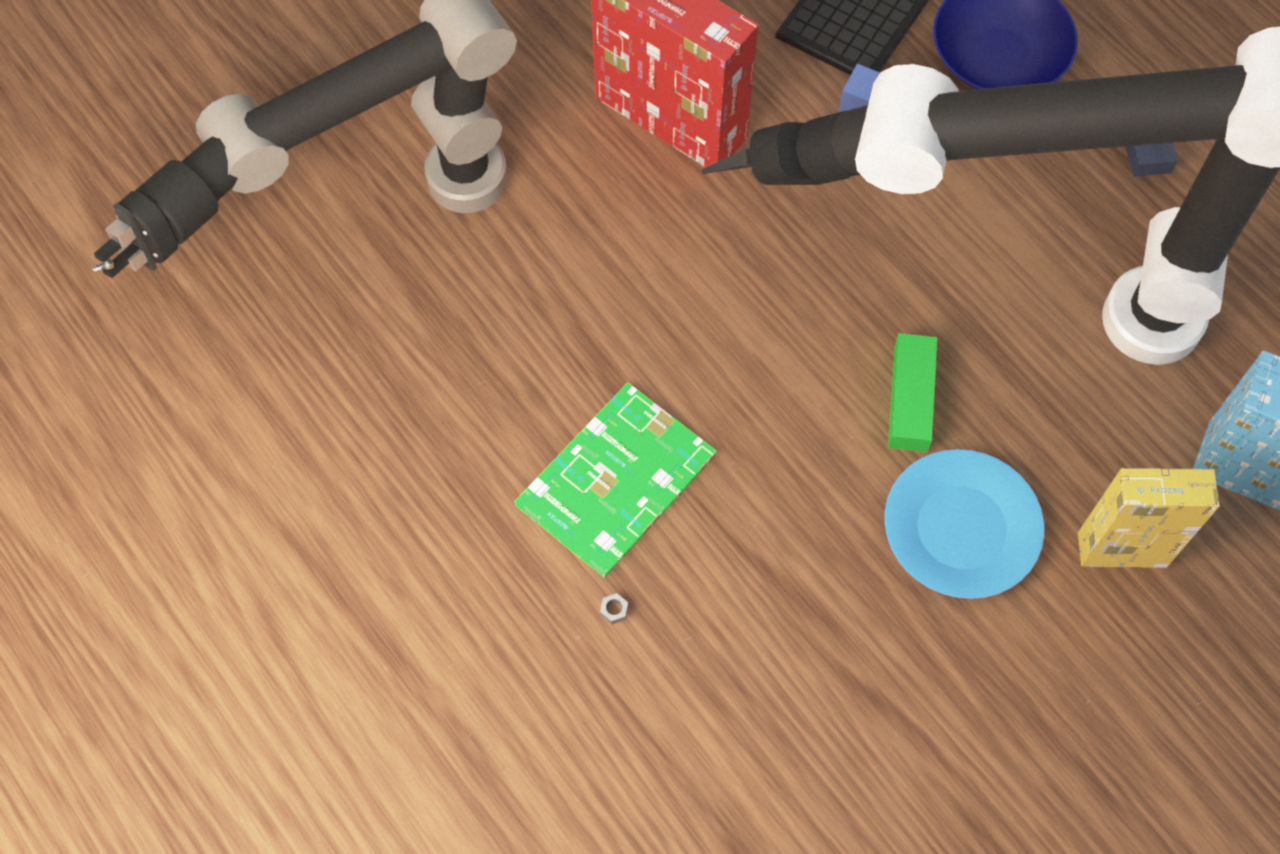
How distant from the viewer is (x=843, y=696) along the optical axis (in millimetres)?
1655

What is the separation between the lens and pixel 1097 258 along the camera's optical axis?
1.860m

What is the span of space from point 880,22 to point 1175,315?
0.519 m

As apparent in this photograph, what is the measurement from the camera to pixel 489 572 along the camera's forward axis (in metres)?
1.709

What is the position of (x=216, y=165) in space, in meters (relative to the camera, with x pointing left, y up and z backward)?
(0.434, 0.268, -1.702)

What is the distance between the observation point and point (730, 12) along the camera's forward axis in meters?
1.740

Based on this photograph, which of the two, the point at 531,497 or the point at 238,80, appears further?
the point at 238,80

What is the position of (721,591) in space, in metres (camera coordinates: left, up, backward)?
(-0.083, -0.168, -1.700)

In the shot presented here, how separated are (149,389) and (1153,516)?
1.048 metres

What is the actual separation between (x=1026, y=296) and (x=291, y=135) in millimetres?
813

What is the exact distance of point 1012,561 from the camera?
1701 millimetres

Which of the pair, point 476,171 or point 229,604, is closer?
point 229,604

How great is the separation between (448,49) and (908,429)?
0.610 m

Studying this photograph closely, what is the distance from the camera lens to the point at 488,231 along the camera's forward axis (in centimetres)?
187.5

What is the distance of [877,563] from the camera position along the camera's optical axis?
171.2cm

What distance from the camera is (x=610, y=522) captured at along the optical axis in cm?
172.0

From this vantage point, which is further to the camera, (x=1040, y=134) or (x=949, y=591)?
(x=949, y=591)
